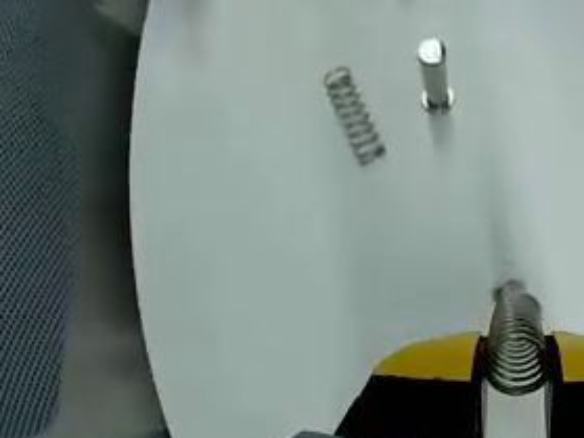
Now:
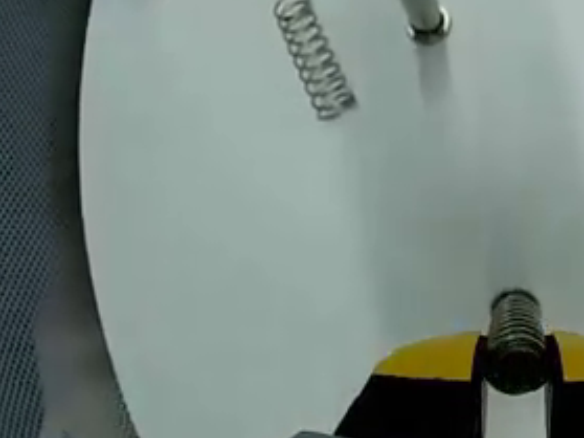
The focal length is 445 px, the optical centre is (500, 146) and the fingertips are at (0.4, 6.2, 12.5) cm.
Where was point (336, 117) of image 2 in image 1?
[368, 163]
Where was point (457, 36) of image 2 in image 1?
[458, 109]
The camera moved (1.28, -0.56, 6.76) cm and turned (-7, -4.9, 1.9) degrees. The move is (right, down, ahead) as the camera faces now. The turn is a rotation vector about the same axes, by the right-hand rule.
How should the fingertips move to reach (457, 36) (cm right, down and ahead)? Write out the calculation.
Match in image 1: (458, 109)
Lens distortion: small
With the camera's turn undone = (458, 109) rotated by (7, 4.9, -1.9) degrees = (494, 55)
Disparity in x = 494 - 457 = 37 px
Pixels from centre = 494 - 500 = -6 px
Depth = (focal length · move right - pixels from centre · move ahead) / disparity = (445 · 1.28 - (-6) · 6.76) / 37 = (569.6 - (-40.56)) / 37 = 610.16 / 37 = 16.5 cm
Right of the camera = (x - centre x) · depth / focal length = (457 - 500) · 16.5 / 445 = -1.6 cm
Down from the camera = (y - centre y) · depth / focal length = (36 - 146) · 16.5 / 445 = -4.1 cm
From the fingertips = (right, down, depth) - fingertips = (-1.6, -4.1, 16.5) - (0.4, 6.2, 12.5) = (-2.0, -10.3, 4.0) cm
Would closing now pinch that exact spot? no
